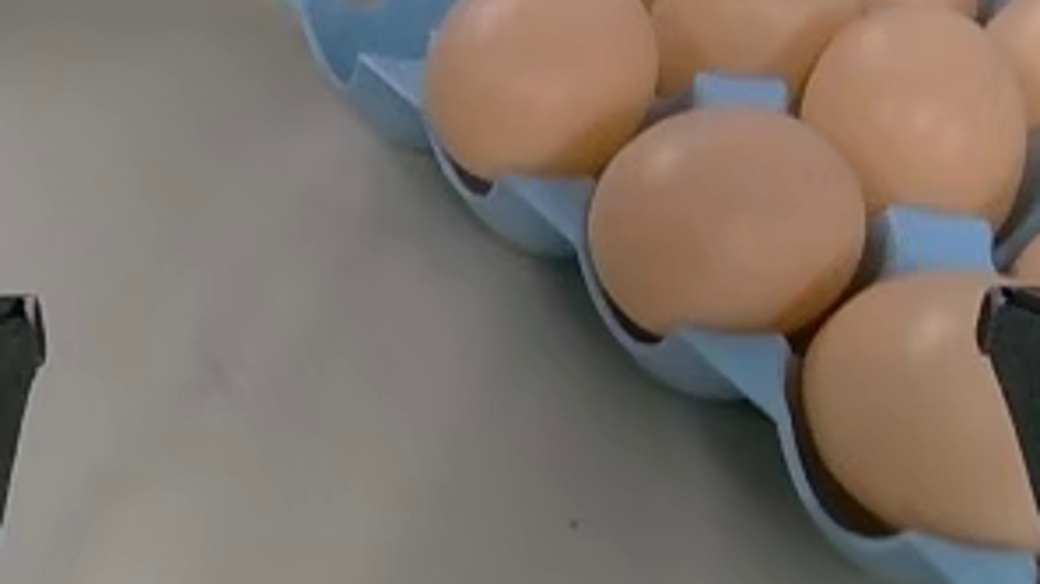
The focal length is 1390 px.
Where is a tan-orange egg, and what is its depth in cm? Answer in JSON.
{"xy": [915, 92], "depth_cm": 25.9}
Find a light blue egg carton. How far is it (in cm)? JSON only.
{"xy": [684, 361], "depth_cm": 23.8}
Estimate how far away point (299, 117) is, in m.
0.322
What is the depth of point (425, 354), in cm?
26.5
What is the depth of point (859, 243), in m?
0.238
